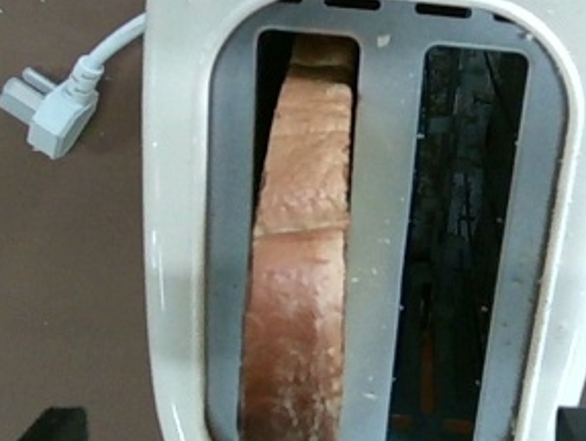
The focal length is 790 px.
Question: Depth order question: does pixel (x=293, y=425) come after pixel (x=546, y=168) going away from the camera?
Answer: No.

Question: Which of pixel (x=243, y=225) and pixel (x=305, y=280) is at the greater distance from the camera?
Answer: pixel (x=243, y=225)

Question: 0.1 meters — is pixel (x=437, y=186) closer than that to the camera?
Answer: No.

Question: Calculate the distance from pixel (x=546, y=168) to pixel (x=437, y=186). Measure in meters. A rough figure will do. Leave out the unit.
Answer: 0.03

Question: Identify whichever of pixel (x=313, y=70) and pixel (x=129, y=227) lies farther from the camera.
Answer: pixel (x=129, y=227)

